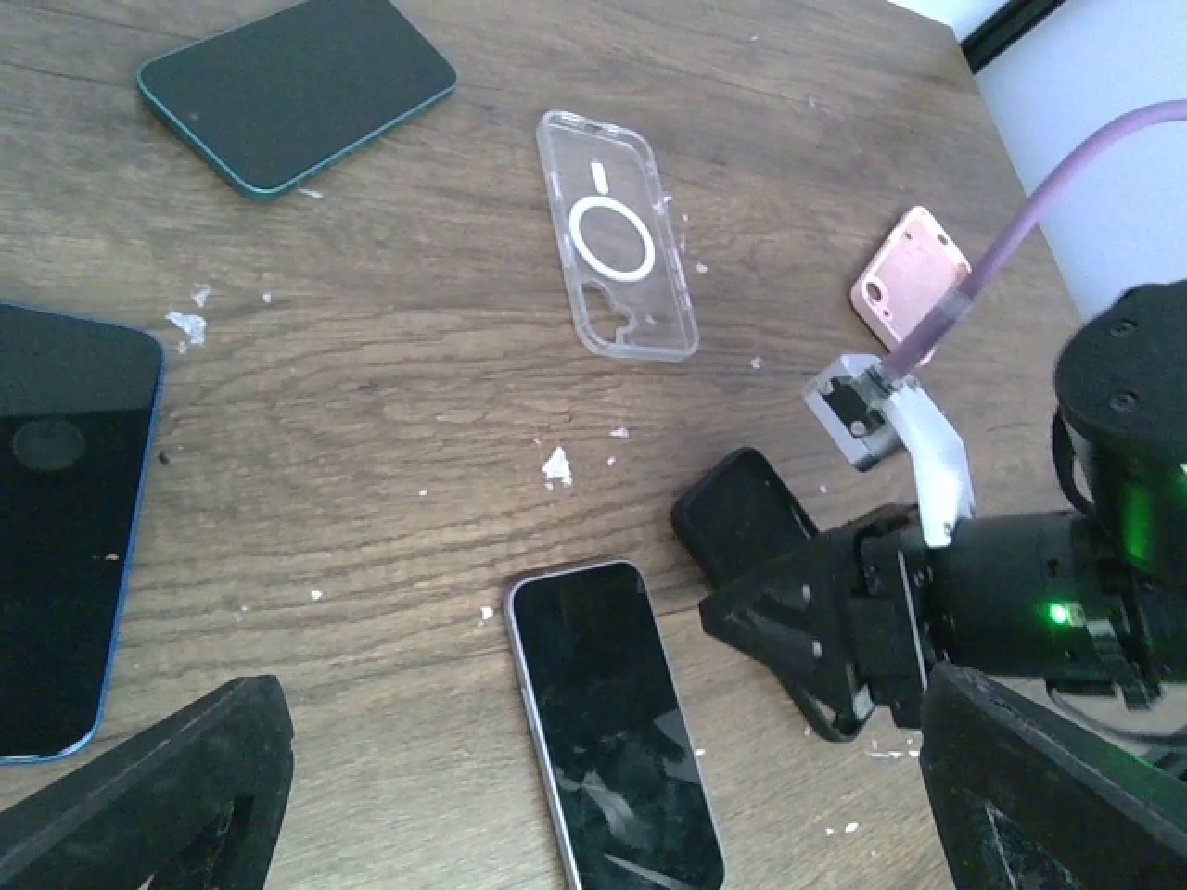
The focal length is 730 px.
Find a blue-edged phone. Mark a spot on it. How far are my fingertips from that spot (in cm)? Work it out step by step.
Where the fingertips would meet: at (605, 715), depth ≈ 9.5 cm
Blue-edged phone: at (58, 531), depth ≈ 23.2 cm
Ahead = object depth - fingertip depth = 23.2 - 9.5 = 13.7 cm
Right of the fingertips ≈ -17.6 cm
Down from the fingertips ≈ -0.9 cm
Total distance = √(ahead² + right² + down²) = √(13.7² + (-17.6)² + (-0.9)²) = 22.3 cm
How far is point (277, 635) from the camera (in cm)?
26.1
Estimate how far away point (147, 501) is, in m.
0.254
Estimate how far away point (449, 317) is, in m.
0.343
